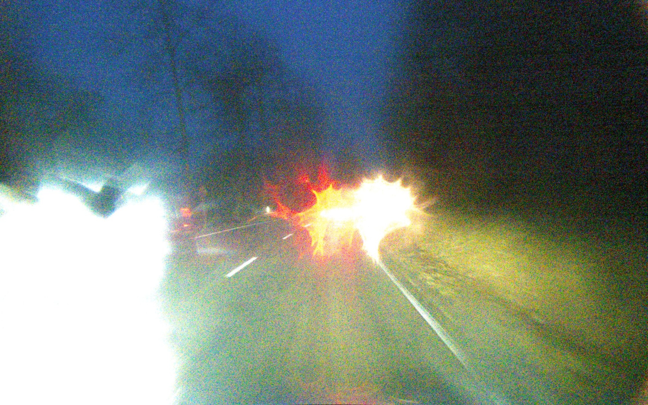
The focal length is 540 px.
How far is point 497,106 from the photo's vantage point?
22.7m

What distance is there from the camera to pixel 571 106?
15308 mm

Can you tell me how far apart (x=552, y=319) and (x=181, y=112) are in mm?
32232

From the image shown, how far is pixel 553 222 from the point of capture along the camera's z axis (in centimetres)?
1210

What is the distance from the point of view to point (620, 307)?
6065 mm

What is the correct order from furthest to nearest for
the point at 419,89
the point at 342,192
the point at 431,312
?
the point at 419,89, the point at 342,192, the point at 431,312

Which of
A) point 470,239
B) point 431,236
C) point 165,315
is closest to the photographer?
point 165,315

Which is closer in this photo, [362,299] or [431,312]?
[431,312]

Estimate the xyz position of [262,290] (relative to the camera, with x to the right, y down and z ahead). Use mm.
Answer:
(-1174, 1509, 9509)

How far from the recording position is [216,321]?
6.82m

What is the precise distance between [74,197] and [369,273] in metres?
6.11

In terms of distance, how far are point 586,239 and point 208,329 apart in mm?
6436

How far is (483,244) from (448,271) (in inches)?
61.2

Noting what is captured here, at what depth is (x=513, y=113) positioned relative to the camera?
22346 mm

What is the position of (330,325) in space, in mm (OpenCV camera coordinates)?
(12, 1566, 7095)

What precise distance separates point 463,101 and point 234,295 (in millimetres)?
20435

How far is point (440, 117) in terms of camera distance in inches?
1077

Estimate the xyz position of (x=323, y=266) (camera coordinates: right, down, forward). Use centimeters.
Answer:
(-14, 151, 1282)

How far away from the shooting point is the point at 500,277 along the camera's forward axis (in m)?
9.49

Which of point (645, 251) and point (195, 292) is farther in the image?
point (195, 292)

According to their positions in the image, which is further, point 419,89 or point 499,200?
point 419,89

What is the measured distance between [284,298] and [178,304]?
1700 millimetres

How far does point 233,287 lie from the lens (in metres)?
9.76
